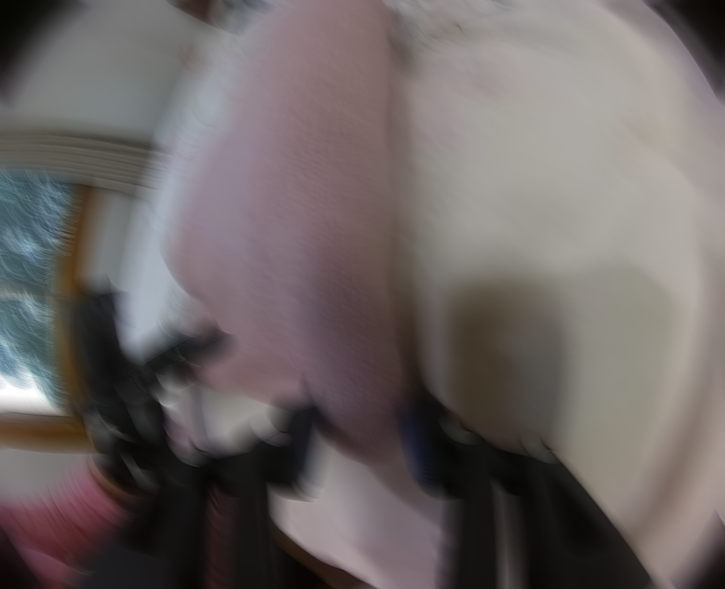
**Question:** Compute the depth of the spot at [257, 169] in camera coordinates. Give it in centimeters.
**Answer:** 9.6 cm

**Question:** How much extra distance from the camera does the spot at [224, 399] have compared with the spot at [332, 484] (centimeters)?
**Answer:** 9.6 cm

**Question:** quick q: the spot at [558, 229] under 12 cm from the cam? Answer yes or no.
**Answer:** Yes

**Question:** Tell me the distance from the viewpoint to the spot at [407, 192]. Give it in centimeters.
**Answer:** 12.5 cm

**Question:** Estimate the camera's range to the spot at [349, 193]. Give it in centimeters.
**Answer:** 8.7 cm

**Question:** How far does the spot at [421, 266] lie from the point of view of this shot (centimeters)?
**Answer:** 12.0 cm

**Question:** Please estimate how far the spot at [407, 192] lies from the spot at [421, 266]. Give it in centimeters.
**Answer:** 3.8 cm

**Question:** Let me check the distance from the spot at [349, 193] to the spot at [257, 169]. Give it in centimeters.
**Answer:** 4.3 cm

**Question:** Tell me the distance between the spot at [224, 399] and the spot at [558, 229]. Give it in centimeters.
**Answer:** 30.5 cm

